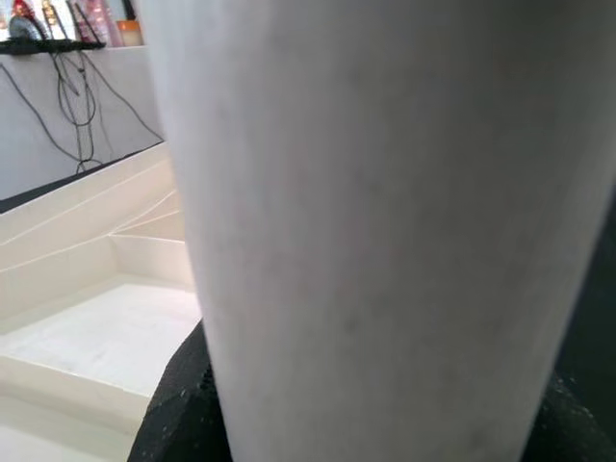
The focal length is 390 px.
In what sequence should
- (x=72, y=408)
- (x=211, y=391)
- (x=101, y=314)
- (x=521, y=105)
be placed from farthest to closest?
(x=101, y=314)
(x=72, y=408)
(x=211, y=391)
(x=521, y=105)

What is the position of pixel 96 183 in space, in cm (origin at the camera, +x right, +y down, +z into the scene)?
(-18.1, -3.7, 33.5)

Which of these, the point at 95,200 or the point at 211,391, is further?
the point at 95,200

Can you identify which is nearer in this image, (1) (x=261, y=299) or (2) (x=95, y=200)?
(1) (x=261, y=299)

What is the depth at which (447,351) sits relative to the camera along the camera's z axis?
0.166 feet

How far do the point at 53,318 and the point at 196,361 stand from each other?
209 millimetres

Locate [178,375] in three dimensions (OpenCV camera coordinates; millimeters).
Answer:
(-22, 25, 66)

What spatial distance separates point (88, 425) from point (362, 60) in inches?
7.43

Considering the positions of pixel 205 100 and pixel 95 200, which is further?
pixel 95 200

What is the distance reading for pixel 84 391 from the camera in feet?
0.53

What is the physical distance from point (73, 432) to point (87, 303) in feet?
0.31

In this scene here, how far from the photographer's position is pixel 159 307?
9.20 inches

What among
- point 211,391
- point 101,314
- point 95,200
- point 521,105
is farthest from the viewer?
point 95,200

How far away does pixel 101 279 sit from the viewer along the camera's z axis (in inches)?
10.15

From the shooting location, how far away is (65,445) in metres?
0.16

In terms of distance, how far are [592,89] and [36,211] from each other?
349mm

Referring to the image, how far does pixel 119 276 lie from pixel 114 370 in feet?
0.29

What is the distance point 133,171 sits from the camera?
1.174ft

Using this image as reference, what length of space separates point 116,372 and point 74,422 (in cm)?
2.7

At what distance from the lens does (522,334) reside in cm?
5.2

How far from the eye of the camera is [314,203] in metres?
0.04

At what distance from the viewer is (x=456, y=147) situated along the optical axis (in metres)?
0.04

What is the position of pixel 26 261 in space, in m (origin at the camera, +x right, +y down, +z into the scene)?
(-0.192, 0.024, 0.267)
